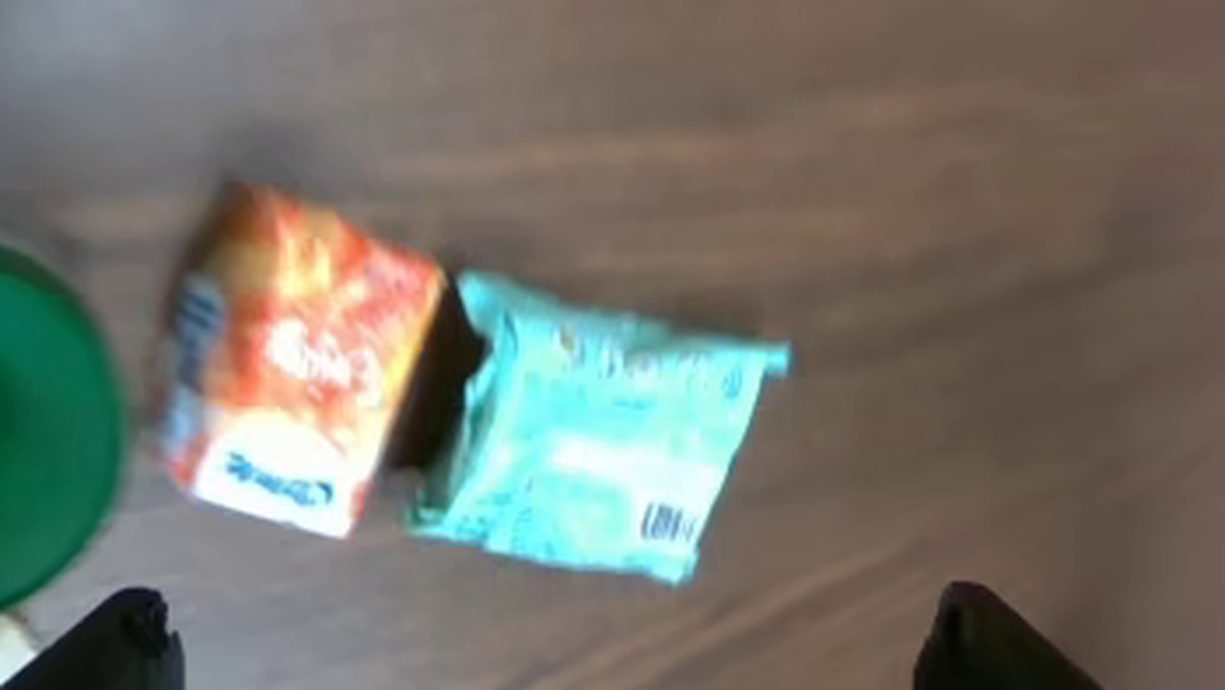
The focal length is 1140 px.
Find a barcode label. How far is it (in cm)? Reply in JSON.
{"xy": [666, 527], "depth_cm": 34.0}
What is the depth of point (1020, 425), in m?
0.43
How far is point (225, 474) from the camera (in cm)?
26.9
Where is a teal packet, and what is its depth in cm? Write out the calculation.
Location: (572, 481)
Edge pixels: (564, 565), (625, 313)
Size in pixels = √((625 - 564)² + (565 - 313)²) = 259 px
Physical size ≈ 7.5 cm
Distance from the camera = focal length × physical size / size in pixels = 1140 × 7.5 / 259 = 33.0 cm
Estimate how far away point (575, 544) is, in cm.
32.8
